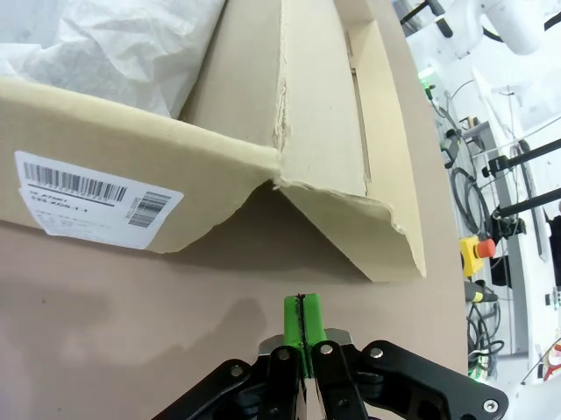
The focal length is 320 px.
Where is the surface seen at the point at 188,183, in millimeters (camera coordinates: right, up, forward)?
(-25, 11, 78)

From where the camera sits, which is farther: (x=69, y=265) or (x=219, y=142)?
(x=69, y=265)

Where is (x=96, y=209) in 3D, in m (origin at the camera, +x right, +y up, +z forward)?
(-0.062, 0.006, 0.090)

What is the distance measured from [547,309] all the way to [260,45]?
122.2cm

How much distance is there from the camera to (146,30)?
0.113m

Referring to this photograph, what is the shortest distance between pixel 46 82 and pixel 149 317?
4.91 inches

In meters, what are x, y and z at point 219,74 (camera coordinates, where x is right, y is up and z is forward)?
(-0.034, 0.076, 0.144)

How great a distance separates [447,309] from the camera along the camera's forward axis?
336mm

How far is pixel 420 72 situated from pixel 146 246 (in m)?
0.767

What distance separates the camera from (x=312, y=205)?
90 millimetres

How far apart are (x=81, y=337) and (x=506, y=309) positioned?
1271mm

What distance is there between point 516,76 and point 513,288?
2.705 feet

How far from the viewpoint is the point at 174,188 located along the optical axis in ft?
0.262

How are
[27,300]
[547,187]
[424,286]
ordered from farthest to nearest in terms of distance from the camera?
[547,187]
[424,286]
[27,300]

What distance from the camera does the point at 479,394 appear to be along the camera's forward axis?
0.224ft

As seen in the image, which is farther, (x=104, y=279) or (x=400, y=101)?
(x=400, y=101)

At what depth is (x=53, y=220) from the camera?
0.324ft

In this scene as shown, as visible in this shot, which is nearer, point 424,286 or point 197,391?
point 197,391

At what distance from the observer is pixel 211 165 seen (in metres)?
0.071

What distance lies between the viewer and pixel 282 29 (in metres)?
0.099

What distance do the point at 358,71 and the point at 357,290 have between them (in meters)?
0.262

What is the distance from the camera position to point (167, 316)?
16.1 cm

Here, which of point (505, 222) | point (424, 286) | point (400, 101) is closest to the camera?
point (424, 286)
